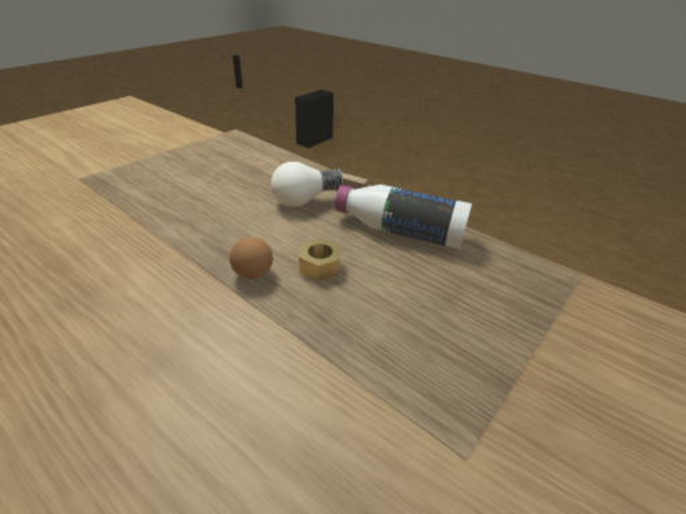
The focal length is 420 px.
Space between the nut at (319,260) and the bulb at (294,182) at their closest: 8.0 centimeters
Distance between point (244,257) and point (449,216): 20.5 centimeters
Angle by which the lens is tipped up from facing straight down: 53 deg
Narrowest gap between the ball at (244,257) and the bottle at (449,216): 10.2 centimeters
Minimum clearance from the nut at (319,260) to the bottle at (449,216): 5.6 centimeters
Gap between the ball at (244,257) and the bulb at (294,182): 9.2 centimeters
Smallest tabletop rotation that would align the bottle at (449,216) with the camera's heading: 71 deg
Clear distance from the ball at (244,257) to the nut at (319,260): 2.4 centimeters
